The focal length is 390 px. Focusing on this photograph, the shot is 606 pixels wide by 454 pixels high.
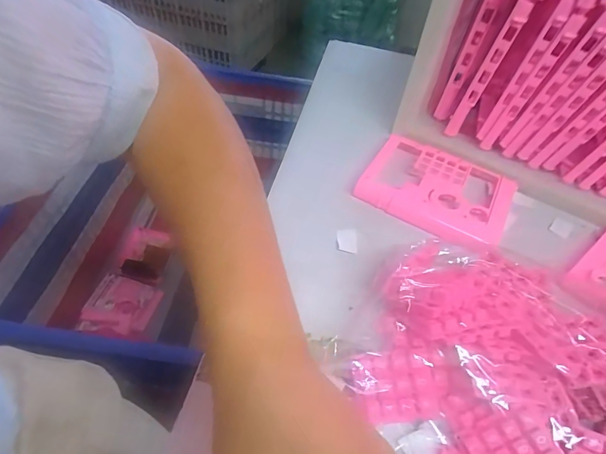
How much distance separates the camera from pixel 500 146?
0.484 meters

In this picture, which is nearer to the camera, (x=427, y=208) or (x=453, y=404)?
(x=453, y=404)

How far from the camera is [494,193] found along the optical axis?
46.5cm

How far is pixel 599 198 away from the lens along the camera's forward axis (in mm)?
458

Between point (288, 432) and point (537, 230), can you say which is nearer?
point (288, 432)

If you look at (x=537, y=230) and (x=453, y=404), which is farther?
(x=537, y=230)

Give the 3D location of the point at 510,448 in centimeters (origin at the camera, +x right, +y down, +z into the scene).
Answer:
(14.4, 15.4, 27.0)

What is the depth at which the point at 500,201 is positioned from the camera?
457mm

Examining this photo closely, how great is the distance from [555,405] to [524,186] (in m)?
0.276

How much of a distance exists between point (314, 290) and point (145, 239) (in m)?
0.961

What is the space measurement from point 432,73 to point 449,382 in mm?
381

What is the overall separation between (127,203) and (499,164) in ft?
3.427

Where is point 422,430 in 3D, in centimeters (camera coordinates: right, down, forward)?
(9.2, 15.7, 30.1)

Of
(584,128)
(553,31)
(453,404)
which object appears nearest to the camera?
(453,404)

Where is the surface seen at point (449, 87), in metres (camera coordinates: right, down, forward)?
(0.190, -0.182, 0.506)

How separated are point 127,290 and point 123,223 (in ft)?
0.804

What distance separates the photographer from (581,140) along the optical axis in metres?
0.441

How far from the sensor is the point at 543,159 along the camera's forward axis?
1.547 feet

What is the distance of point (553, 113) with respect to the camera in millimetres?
435

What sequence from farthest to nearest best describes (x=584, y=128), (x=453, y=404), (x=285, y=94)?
(x=285, y=94) > (x=584, y=128) > (x=453, y=404)

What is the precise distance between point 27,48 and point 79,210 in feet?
2.854

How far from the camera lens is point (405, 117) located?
0.538m

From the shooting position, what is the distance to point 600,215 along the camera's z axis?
452 millimetres
